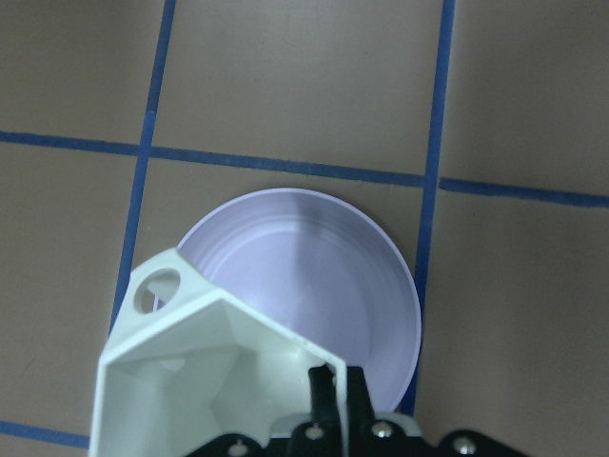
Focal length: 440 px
**Question:** Can you measure pixel <515, 410> to pixel <356, 310> in mm? A rough figure will do.
**Answer:** 140mm

**Question:** Can you measure pixel <459, 365> to pixel <176, 388> in mm? A rough figure will do.
**Answer:** 234mm

**Question:** Can you measure pixel <47, 326> to pixel <556, 369> in mm? A rough figure will do.
**Answer:** 405mm

**Question:** How far does pixel <176, 388> lie from the point of view of this shot in mm? A rough figure will do.
**Answer:** 178mm

**Question:** How far into the scene is pixel <421, 111>, counting from the camera in mm? A rough figure will do.
**Answer:** 354mm

